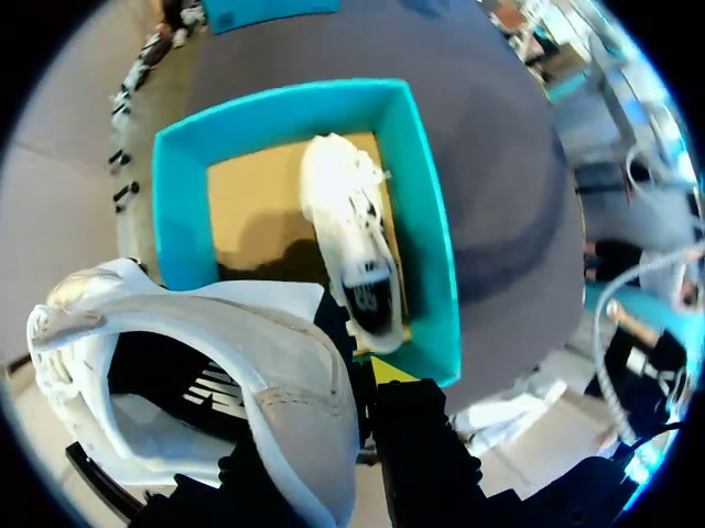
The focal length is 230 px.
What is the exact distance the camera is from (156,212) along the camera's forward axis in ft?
0.568

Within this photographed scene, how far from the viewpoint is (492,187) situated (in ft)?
1.252

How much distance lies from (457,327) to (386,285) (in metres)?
0.111

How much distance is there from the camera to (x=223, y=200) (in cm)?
30.9

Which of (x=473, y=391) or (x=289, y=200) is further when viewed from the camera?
(x=473, y=391)

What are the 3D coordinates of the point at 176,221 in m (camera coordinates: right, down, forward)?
(-0.199, -0.055, 0.209)

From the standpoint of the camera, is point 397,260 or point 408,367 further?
point 397,260

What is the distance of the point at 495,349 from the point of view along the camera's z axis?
418 mm

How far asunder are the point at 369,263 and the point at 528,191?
45.0 cm

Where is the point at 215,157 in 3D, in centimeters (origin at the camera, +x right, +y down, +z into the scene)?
(-20.5, -16.9, 28.0)

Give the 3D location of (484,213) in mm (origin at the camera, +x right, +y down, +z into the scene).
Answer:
(253, -106, 382)

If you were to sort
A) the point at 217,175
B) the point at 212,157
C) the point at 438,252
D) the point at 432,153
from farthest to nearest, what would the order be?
the point at 432,153 > the point at 217,175 > the point at 212,157 > the point at 438,252

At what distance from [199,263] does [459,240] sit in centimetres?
41.1

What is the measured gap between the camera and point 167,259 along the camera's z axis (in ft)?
0.621

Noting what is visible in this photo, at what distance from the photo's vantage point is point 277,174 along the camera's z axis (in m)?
0.319

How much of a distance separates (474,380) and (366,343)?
34.5 centimetres

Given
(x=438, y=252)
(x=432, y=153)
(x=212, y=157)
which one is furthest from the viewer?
(x=432, y=153)

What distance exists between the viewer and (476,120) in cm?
36.5

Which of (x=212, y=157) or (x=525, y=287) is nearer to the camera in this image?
(x=212, y=157)

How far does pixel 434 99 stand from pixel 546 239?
41.7cm

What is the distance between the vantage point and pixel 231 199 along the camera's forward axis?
31.1cm

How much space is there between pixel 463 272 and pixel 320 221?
27.5 centimetres

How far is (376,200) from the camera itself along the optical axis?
270 millimetres
